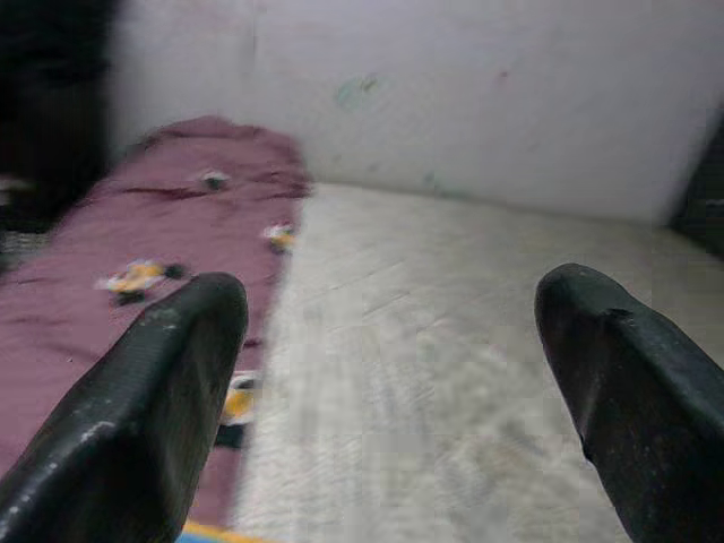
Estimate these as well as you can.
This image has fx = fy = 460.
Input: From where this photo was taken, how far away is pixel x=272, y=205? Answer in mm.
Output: 1117 millimeters
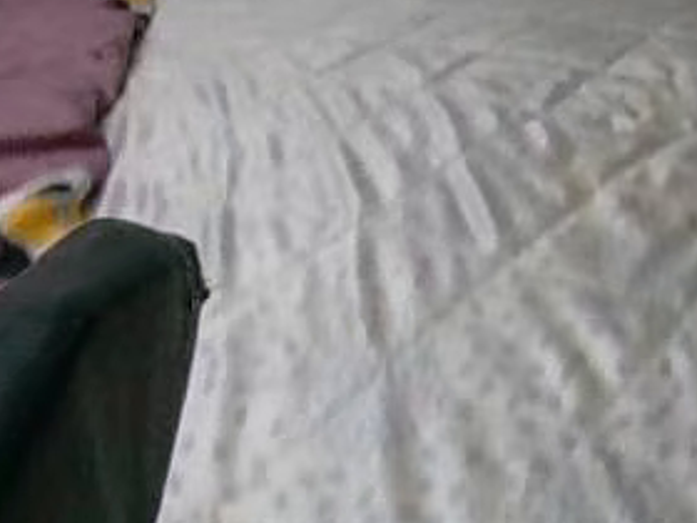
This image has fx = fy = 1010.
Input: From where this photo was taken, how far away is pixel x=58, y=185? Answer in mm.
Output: 587 millimeters
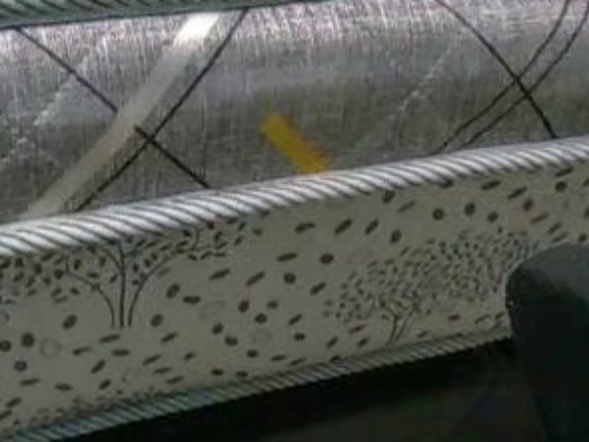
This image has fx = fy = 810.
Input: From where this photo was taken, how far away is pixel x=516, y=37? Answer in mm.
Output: 305 millimeters
